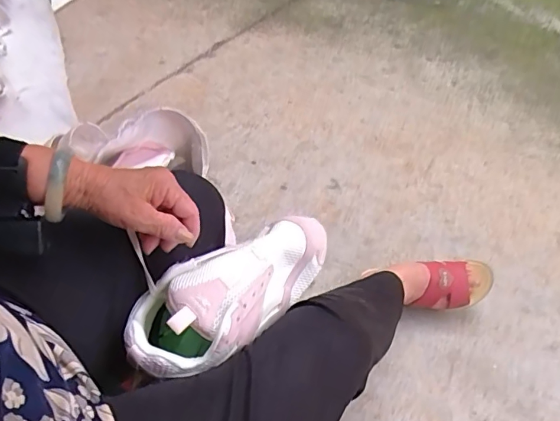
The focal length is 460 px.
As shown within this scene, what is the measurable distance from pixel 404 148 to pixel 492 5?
841mm

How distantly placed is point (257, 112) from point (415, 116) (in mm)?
404

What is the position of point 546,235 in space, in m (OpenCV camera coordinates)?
(0.565, 0.052, 0.978)

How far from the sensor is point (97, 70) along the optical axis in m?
1.165

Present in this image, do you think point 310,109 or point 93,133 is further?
point 310,109

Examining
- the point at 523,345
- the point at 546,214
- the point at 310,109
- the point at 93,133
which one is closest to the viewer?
the point at 93,133

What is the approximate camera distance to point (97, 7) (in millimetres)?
1341

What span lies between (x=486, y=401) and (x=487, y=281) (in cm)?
19.9

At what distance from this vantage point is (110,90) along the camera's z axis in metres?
1.140

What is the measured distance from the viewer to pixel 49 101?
1.130m

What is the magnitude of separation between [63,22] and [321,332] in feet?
3.880

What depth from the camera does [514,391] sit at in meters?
0.781

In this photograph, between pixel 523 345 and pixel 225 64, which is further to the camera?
pixel 225 64

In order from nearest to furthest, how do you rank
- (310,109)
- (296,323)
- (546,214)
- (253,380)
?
(253,380), (296,323), (546,214), (310,109)

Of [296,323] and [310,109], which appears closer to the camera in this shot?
[296,323]

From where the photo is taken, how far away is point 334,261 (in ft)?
3.028

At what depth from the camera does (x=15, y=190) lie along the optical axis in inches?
14.71

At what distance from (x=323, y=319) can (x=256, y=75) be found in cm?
87.8

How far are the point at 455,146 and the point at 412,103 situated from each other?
169mm

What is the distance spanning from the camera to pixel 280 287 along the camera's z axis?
0.503 metres

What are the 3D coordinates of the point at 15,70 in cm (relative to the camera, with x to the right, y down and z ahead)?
(-66.9, -35.5, 116.5)

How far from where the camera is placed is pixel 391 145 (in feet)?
3.589

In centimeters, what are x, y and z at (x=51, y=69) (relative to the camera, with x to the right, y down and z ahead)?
(-57.9, -35.6, 116.5)
